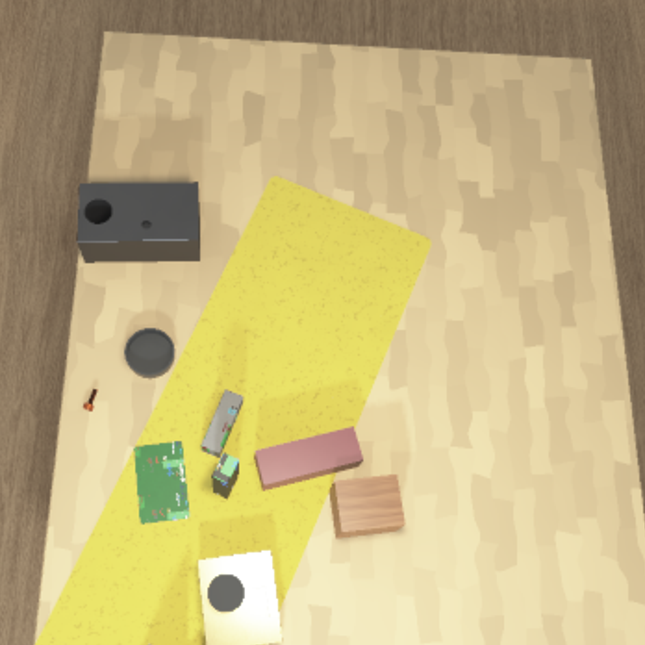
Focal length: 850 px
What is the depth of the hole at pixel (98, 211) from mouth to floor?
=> approximately 5 cm
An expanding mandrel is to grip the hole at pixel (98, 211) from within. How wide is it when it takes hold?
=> approximately 3 cm
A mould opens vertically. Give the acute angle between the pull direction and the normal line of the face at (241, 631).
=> approximately 0°
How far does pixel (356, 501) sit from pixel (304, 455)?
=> approximately 8 cm
